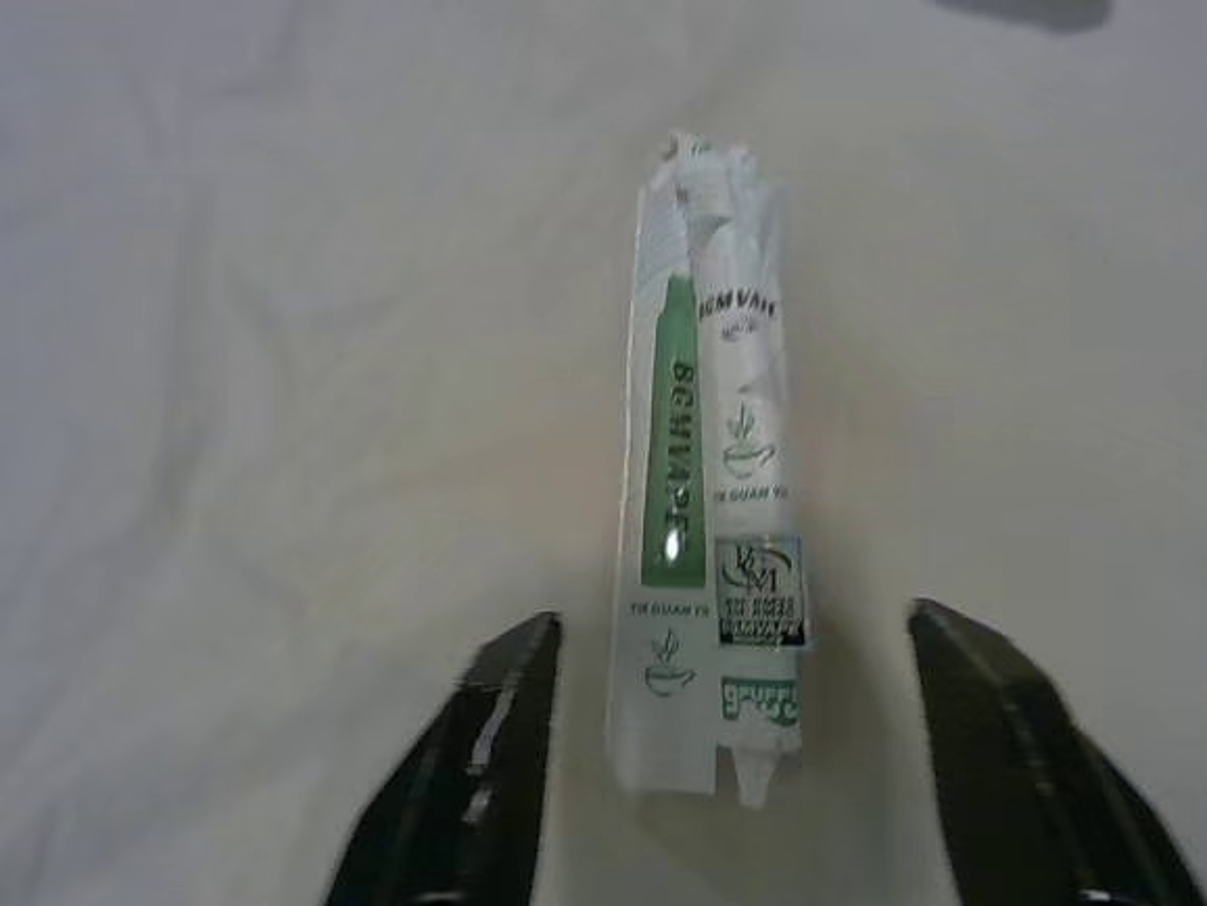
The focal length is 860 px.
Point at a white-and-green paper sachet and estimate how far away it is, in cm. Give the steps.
Position in the image: (708, 458)
Endpoints: (704, 791), (739, 147)
Span in the image = √((739 − 704)² + (791 − 147)²) = 645 px
True span ≈ 13.1 cm
Depth = focal length × true span ÷ span in the image = 860 × 13.1 ÷ 645 = 17.5 cm
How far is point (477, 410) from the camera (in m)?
0.199
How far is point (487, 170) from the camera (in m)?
0.213
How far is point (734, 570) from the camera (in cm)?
16.1
